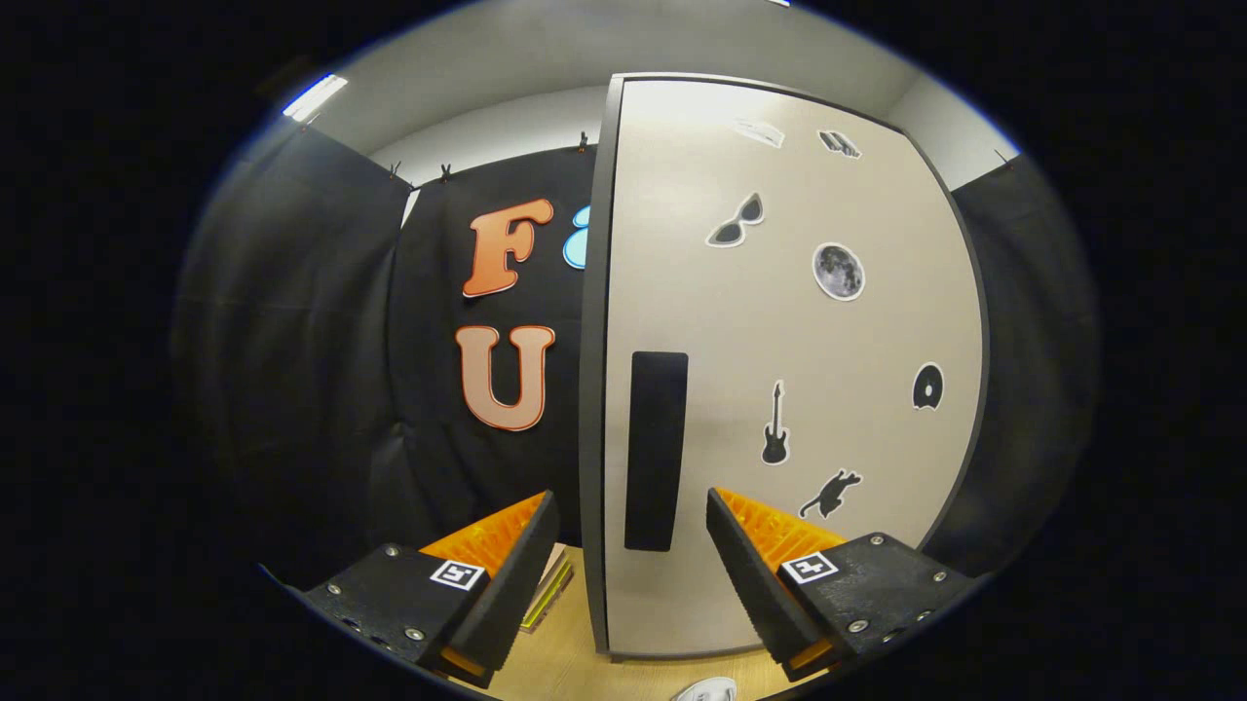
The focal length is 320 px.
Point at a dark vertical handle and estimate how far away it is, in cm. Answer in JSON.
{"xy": [656, 451], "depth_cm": 17.0}
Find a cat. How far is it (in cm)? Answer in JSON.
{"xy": [831, 493], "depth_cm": 18.6}
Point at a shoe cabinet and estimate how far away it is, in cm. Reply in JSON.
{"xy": [780, 389], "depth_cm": 18.8}
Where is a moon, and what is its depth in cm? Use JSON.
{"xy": [838, 271], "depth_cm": 18.2}
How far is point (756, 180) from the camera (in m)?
0.186
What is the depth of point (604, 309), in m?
0.196
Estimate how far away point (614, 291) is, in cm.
19.5
